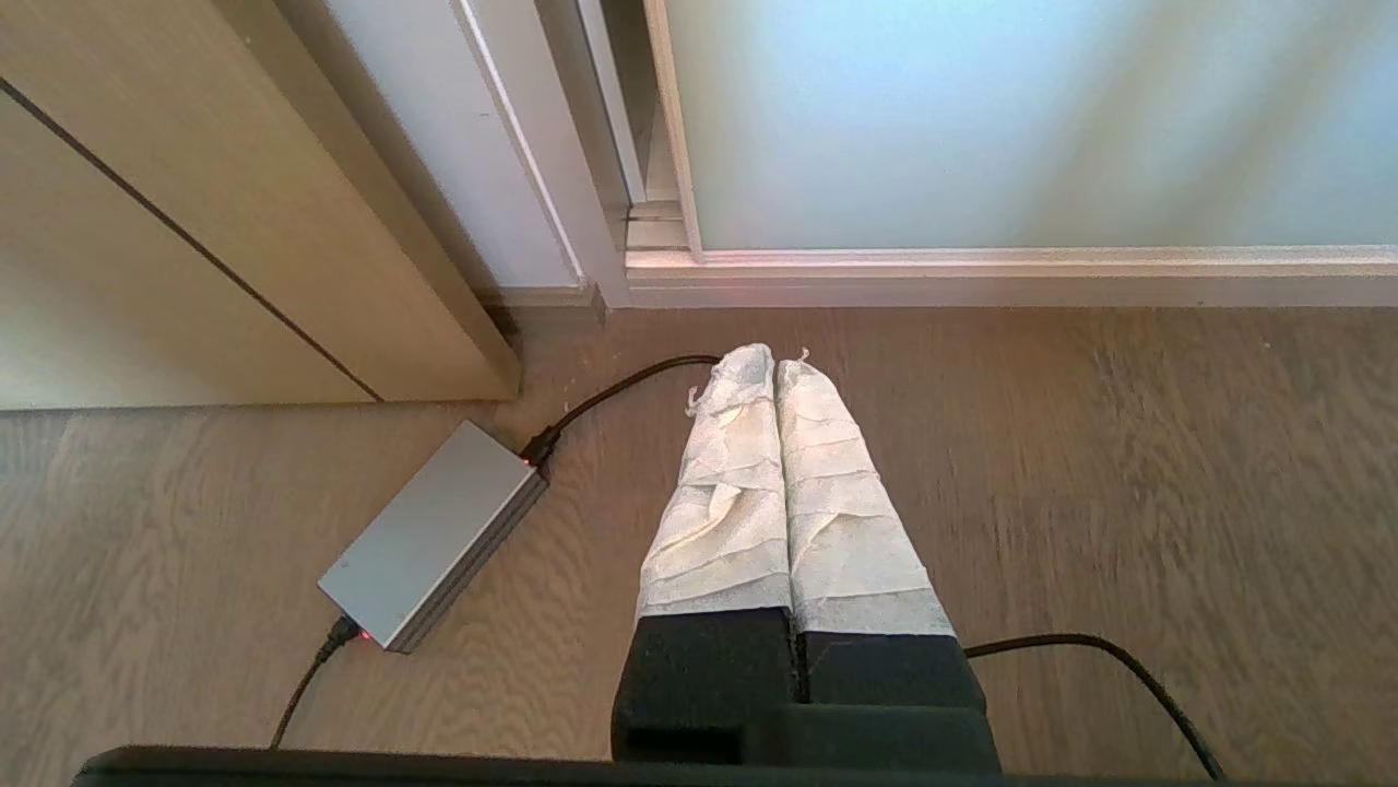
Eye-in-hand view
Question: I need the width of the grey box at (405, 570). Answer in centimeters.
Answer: I'd say 10.9 cm.

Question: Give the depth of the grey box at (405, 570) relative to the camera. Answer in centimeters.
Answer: About 66.2 cm.

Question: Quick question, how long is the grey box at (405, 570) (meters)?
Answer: close to 0.203 m

